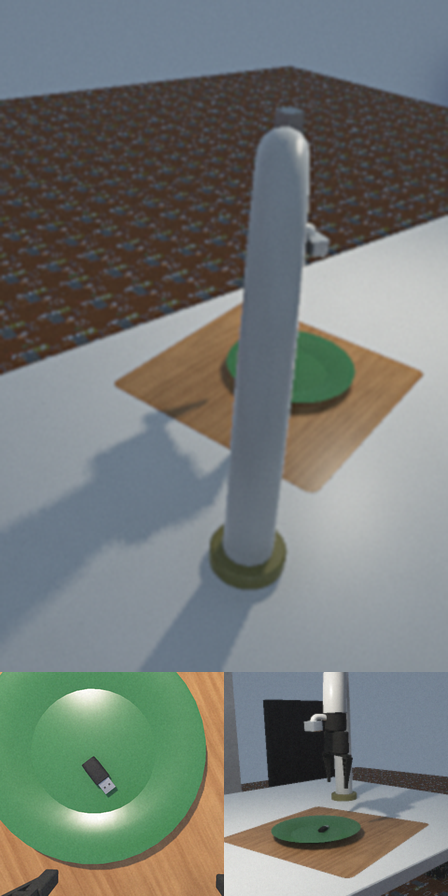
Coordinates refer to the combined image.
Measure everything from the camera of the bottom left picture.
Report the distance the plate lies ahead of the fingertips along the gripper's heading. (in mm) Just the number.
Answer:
98
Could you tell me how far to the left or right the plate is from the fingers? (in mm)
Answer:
56 to the left
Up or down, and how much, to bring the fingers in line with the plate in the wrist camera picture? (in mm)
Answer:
105 up
